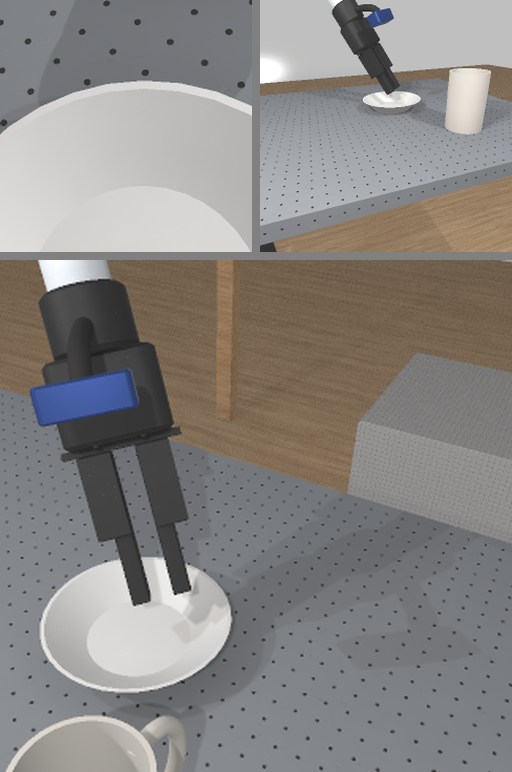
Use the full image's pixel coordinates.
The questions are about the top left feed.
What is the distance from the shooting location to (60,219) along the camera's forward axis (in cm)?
19.0

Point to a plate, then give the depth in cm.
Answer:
(154,215), 18.7 cm

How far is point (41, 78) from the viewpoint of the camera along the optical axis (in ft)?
0.70

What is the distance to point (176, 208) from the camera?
18.6cm

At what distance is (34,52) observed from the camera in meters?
0.22

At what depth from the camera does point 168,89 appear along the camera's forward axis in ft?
0.59
